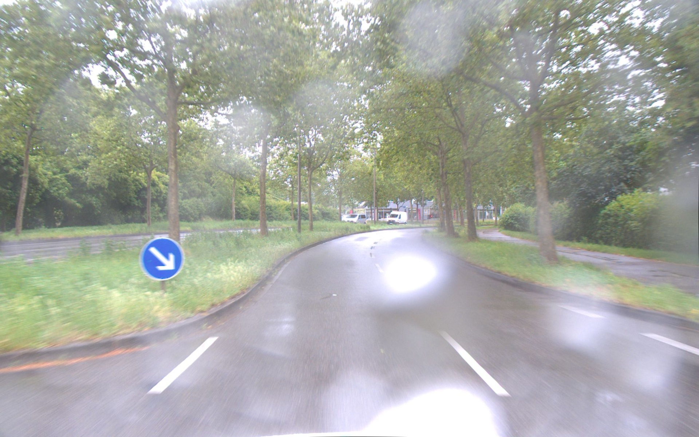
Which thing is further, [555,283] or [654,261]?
[654,261]

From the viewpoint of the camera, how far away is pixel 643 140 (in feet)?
77.9

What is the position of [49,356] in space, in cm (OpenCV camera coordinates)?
(-324, 143, 622)

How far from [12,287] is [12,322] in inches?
55.3

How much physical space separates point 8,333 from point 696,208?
88.1ft

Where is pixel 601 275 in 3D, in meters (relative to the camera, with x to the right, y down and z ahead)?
(5.82, 1.37, 13.91)

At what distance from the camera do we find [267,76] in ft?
60.8

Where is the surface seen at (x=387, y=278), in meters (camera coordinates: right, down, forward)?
(0.82, 1.54, 15.07)

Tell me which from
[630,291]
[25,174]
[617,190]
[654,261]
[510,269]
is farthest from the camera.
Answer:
[25,174]

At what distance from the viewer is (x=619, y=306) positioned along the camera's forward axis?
35.7 feet

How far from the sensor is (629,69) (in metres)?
16.3

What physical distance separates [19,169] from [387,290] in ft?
116

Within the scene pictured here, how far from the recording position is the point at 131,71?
62.1 feet

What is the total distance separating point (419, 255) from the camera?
24.2m

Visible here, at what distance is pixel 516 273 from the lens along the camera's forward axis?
49.8ft

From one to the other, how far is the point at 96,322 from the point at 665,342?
25.0 feet

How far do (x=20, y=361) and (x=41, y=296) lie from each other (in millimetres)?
1482

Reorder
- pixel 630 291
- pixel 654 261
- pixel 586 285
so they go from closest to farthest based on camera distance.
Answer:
pixel 630 291 < pixel 586 285 < pixel 654 261

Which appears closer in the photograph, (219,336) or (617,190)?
(219,336)

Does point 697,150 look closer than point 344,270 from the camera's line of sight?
No

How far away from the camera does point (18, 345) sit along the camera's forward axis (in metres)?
6.23

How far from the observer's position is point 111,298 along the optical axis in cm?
784

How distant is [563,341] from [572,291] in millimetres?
5026
